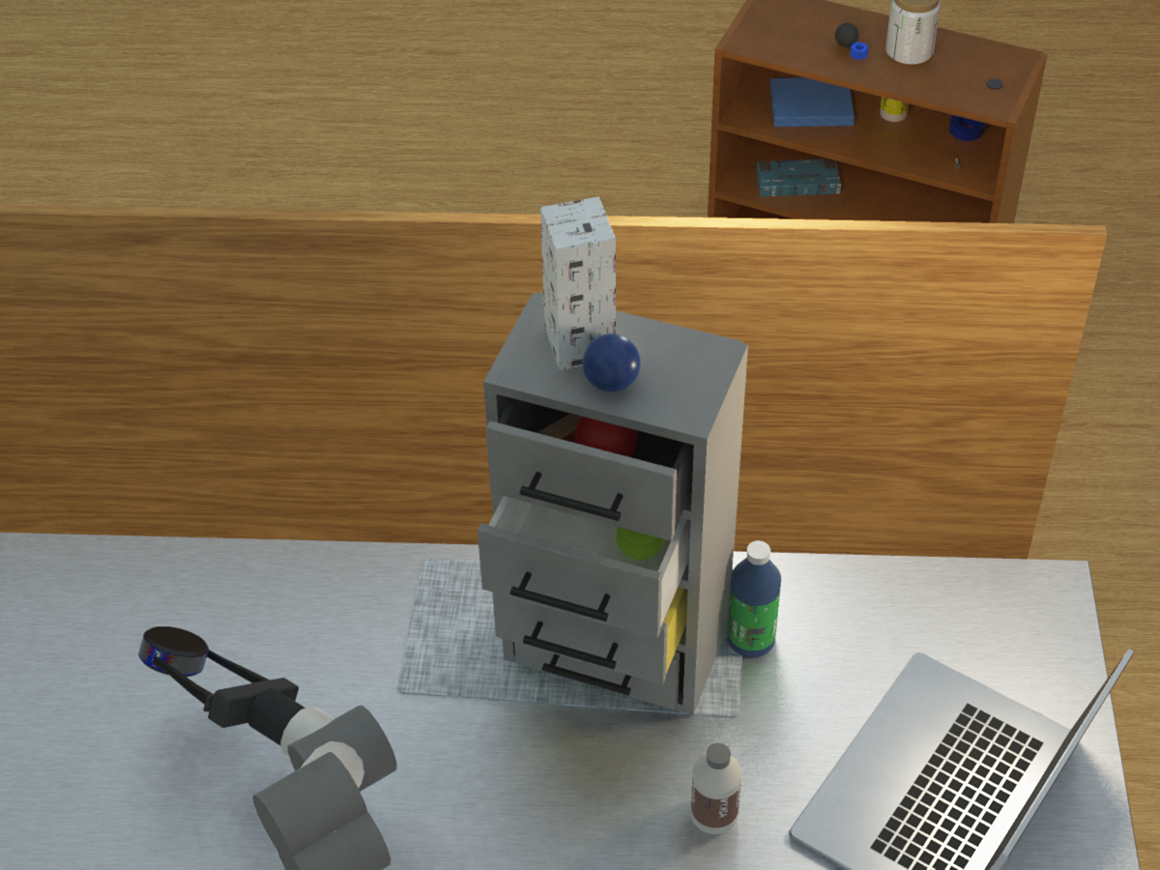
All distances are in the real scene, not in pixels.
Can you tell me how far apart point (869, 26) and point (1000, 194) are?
368 mm

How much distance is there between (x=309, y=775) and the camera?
220.1 cm

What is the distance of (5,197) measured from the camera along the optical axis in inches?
167.30

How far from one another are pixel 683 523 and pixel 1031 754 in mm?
590

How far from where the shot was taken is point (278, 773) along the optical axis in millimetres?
2530

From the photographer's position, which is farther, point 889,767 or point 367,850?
point 889,767

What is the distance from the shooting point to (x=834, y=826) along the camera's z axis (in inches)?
96.49

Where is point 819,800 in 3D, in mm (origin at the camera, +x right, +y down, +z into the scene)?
(305, 466, 2477)

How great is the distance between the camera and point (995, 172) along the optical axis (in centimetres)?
328.3

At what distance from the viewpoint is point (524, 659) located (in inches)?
102.55

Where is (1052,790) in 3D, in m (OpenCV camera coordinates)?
(0.606, 0.456, 2.496)

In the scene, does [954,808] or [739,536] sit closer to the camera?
[954,808]

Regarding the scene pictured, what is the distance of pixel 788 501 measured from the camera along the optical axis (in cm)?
318.1

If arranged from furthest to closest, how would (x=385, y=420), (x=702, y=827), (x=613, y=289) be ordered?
(x=385, y=420), (x=702, y=827), (x=613, y=289)

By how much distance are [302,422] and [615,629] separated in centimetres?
90.0

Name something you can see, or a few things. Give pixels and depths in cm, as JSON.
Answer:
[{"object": "bottle", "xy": [715, 790], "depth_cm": 238.8}, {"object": "can", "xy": [174, 650], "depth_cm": 246.6}]

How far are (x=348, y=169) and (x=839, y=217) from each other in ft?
4.290

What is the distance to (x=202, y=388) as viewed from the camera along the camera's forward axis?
3.045m
